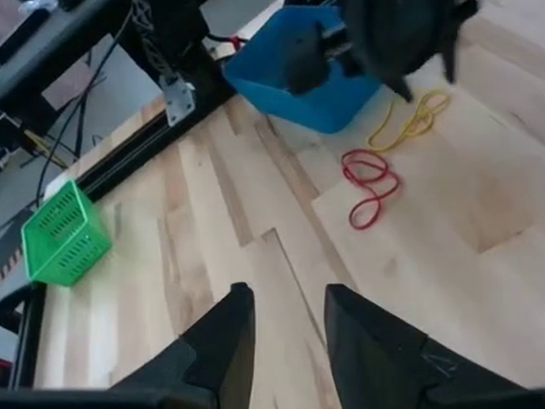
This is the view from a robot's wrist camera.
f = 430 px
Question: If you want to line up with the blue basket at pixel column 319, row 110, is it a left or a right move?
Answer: right

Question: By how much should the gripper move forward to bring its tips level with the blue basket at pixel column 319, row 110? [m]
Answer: 0.35

